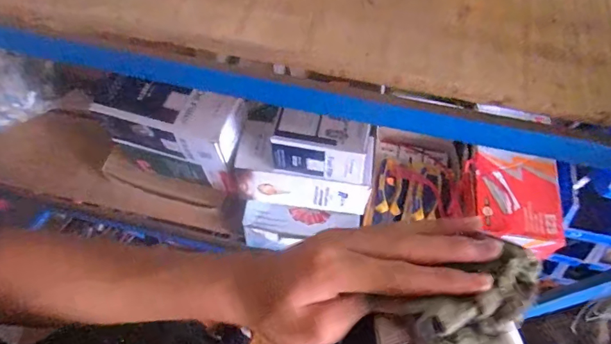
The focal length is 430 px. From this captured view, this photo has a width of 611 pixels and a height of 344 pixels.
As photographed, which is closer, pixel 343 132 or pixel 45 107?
pixel 343 132

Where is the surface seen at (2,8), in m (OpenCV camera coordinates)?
(-0.259, -0.140, 0.369)

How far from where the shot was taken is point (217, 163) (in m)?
0.687

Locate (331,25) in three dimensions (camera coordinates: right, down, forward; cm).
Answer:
(2.1, -11.8, 34.5)

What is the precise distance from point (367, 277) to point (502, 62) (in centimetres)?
19.3

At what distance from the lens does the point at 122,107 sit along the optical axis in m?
0.658

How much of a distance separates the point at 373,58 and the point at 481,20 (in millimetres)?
100

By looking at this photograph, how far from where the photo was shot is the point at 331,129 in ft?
2.000

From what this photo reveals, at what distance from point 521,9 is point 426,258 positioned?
226mm

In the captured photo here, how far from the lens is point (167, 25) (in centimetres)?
34.2

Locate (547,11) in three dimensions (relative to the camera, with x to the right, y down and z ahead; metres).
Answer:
(0.198, -0.131, 0.351)

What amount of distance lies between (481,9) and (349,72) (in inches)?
4.91

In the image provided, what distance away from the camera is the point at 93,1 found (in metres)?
0.352

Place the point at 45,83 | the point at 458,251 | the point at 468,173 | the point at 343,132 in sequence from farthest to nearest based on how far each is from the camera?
1. the point at 45,83
2. the point at 468,173
3. the point at 343,132
4. the point at 458,251

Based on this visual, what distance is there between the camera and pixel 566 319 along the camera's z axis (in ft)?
4.147

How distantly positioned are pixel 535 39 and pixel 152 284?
13.95 inches

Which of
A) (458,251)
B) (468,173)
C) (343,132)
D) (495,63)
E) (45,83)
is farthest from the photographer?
(45,83)

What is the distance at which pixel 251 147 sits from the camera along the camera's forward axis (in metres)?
0.685

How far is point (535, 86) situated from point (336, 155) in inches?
12.27

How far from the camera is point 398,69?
32.3cm

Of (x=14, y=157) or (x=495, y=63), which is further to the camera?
(x=14, y=157)

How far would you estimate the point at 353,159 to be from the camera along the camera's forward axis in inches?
23.55

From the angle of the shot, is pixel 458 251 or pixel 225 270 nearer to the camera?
pixel 458 251
